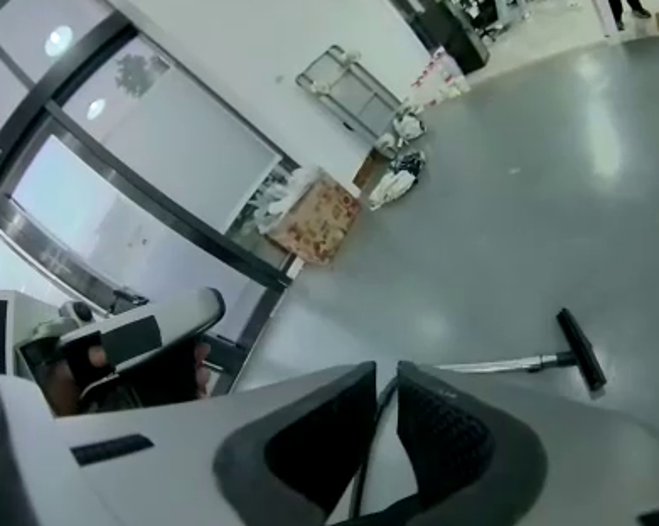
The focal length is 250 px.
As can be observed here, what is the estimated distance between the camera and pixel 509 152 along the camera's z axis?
1047 millimetres

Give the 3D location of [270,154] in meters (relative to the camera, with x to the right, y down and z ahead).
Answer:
(-0.554, -0.958, 2.177)

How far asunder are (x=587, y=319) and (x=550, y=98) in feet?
4.496

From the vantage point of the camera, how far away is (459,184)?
1.255 m

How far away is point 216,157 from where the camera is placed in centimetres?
197.7

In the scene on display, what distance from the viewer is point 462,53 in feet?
7.881

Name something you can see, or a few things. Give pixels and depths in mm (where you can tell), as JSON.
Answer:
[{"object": "nozzle", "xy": [580, 351], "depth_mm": 438}, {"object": "window wall", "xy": [100, 191]}]

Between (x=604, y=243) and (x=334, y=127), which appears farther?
(x=334, y=127)

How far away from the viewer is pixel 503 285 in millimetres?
779

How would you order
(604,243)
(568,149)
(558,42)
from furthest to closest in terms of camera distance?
1. (558,42)
2. (568,149)
3. (604,243)

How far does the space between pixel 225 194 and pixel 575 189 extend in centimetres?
230.3

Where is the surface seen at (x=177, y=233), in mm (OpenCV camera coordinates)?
(-1155, -205, 1848)

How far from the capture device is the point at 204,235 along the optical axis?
6.303ft

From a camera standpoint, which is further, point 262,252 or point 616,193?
point 262,252

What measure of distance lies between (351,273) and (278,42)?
202.2cm

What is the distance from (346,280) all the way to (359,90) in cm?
174.2

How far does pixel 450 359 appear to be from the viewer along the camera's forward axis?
0.811 meters

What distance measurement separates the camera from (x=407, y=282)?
1197 mm
